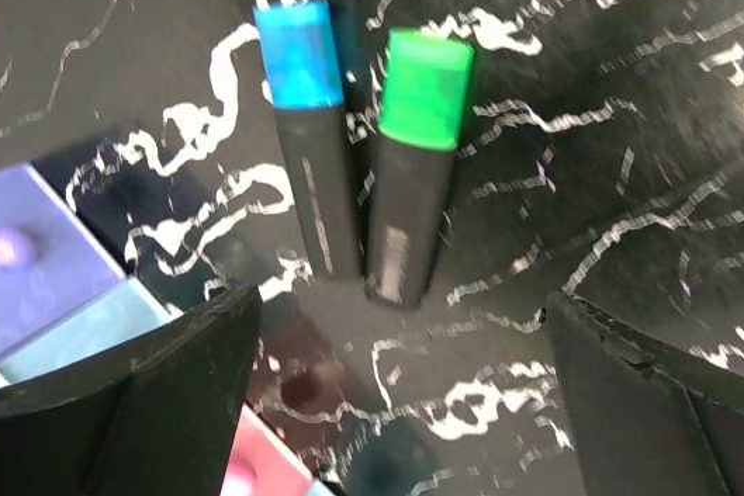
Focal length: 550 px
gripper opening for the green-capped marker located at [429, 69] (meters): 0.025
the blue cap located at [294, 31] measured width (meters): 0.024
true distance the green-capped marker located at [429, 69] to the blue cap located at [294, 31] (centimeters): 4.7
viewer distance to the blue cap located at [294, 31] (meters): 0.177
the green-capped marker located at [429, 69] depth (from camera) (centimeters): 16.9
